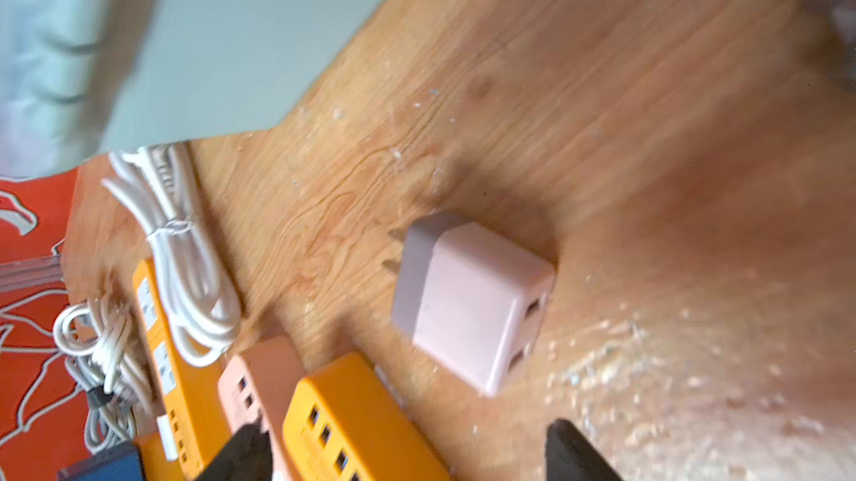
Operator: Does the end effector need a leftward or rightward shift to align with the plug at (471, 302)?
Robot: right
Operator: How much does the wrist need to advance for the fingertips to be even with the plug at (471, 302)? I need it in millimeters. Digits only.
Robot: 43
